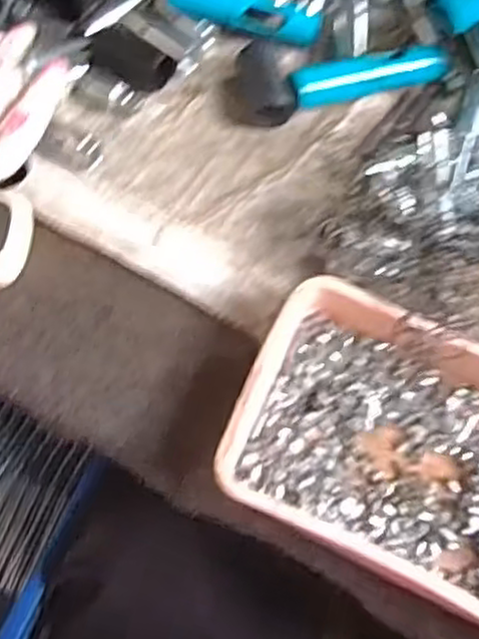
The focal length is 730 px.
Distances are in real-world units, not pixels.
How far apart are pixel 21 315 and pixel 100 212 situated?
0.300 ft

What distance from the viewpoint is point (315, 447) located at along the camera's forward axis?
447 mm

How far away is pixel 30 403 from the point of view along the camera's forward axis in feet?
1.502

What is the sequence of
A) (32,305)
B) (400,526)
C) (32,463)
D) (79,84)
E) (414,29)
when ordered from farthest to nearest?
(32,463) → (414,29) → (79,84) → (32,305) → (400,526)

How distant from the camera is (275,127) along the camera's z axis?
55.1 cm

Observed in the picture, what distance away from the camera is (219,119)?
0.551 m

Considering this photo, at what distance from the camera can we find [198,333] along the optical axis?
476 mm

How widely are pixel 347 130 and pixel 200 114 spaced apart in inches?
4.43

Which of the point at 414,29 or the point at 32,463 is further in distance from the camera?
the point at 32,463

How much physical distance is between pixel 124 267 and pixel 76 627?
0.248m

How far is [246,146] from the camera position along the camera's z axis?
542 mm

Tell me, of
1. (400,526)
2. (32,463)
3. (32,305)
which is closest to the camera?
(400,526)

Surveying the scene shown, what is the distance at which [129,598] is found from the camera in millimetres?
521

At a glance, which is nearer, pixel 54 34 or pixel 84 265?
pixel 84 265

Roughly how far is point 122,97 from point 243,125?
95 millimetres

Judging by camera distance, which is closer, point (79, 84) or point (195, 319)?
point (195, 319)

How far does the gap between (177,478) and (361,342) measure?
141 mm

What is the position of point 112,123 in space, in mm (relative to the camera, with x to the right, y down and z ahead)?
(-98, -152, 546)

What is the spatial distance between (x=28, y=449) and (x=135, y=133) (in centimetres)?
31.4

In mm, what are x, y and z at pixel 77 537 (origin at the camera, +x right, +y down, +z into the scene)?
(-117, 152, 540)

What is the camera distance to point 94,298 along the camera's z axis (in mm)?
485

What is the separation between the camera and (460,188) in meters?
0.510

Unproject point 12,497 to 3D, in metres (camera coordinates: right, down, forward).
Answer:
(-0.206, 0.157, 0.673)
